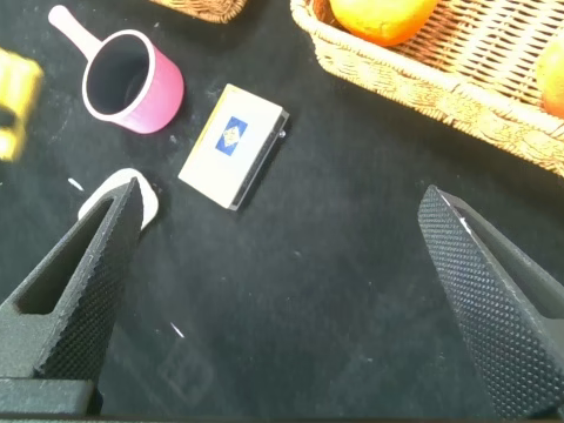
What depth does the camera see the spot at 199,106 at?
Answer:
37.3 centimetres
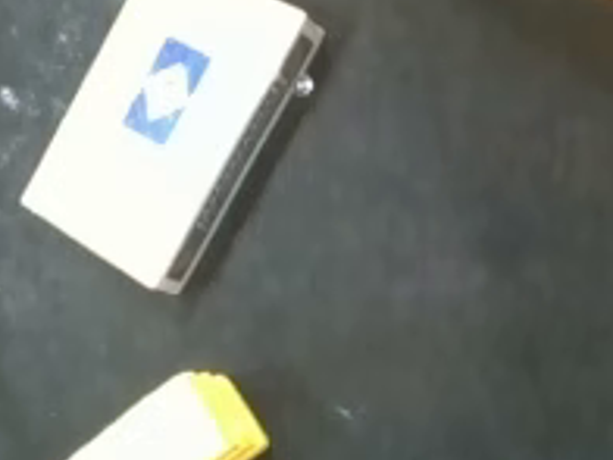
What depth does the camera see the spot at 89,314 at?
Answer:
34.5 centimetres
